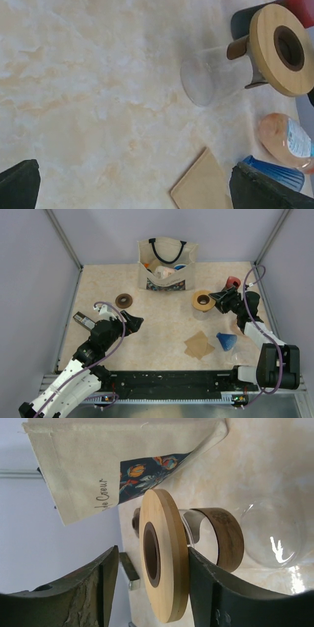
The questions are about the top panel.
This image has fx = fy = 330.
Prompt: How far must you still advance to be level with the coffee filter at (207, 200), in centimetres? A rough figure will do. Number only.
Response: 15

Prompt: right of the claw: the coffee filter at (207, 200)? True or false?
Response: True.

